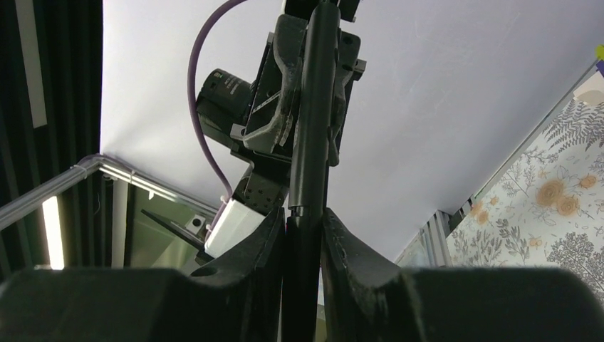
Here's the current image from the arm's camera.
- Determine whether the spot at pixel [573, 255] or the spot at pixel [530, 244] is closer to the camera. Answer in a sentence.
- It looks like the spot at pixel [573, 255] is nearer.
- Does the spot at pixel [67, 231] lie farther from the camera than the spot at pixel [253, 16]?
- yes
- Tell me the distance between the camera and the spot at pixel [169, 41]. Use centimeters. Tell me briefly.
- Looks like 68.8 cm.
